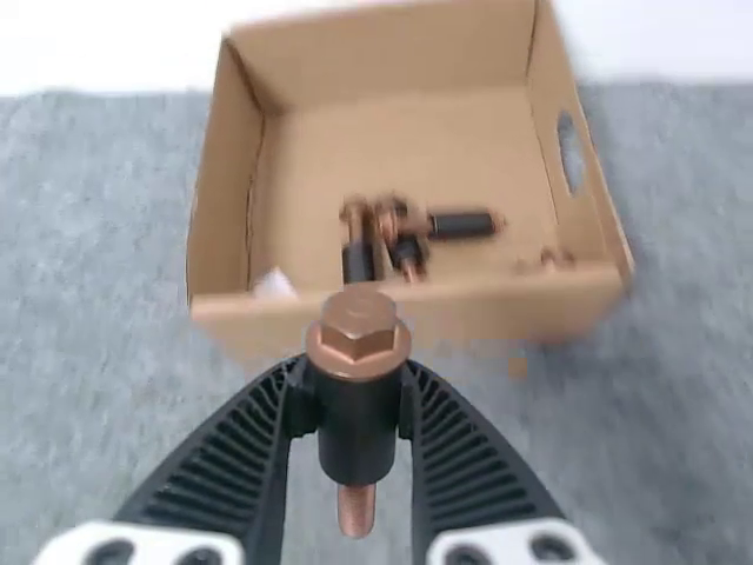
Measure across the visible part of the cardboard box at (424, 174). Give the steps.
Real span ≈ 19.9 cm
Edge pixels: (196, 190), (598, 163)
Span in pixels = √((598 − 196)² + (190 − 163)²) = 403 px
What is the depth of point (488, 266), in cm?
30.4
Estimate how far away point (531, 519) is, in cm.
8.3
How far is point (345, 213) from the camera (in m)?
0.318
